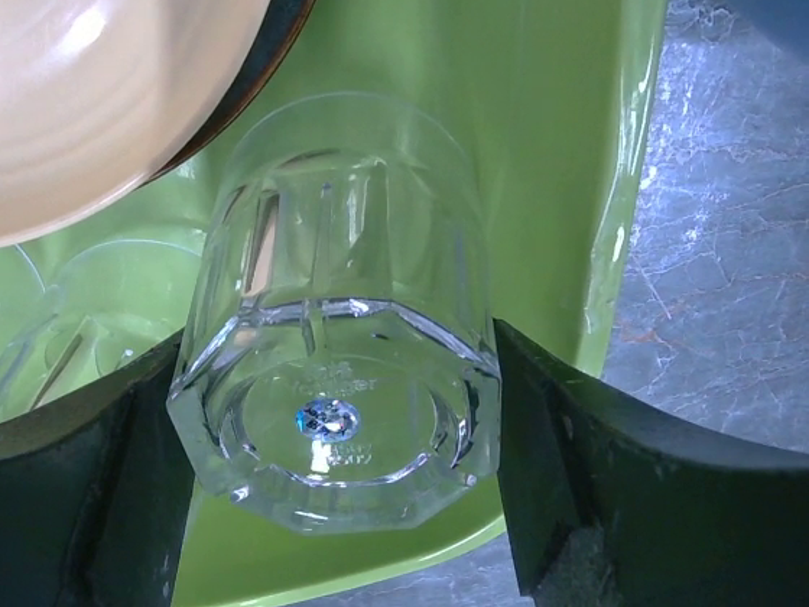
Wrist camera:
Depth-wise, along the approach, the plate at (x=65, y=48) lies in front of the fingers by 6 centimeters.
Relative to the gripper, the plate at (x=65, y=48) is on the left.
